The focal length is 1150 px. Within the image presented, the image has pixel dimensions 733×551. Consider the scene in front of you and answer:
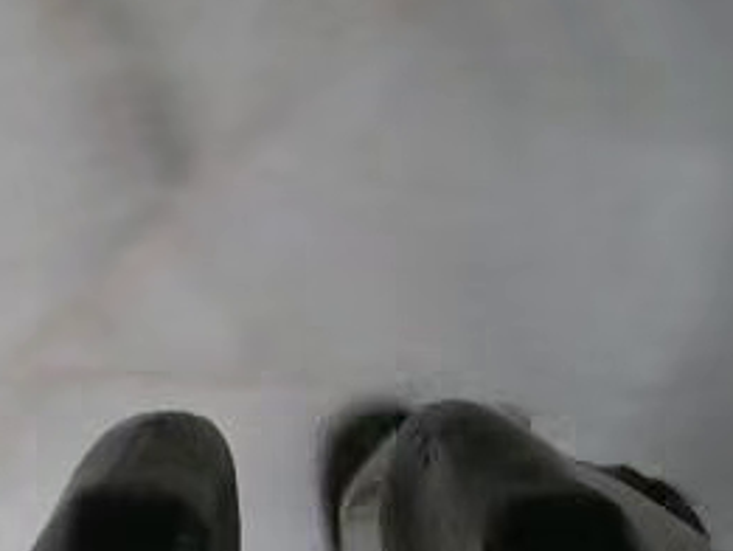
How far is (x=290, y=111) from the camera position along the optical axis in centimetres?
65.5

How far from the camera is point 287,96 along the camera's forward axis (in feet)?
2.154

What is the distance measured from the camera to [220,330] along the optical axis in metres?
0.643

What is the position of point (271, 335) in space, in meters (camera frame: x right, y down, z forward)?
(-0.054, 0.034, 0.641)

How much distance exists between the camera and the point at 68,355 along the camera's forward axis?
25.47 inches

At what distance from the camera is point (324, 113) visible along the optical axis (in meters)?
0.654

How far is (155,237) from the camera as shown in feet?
2.140

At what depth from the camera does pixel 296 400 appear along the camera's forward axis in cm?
63.7

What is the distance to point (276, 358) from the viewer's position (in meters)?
0.640

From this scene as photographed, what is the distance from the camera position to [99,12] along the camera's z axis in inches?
26.73

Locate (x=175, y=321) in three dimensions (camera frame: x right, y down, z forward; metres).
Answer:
(-0.109, 0.027, 0.645)
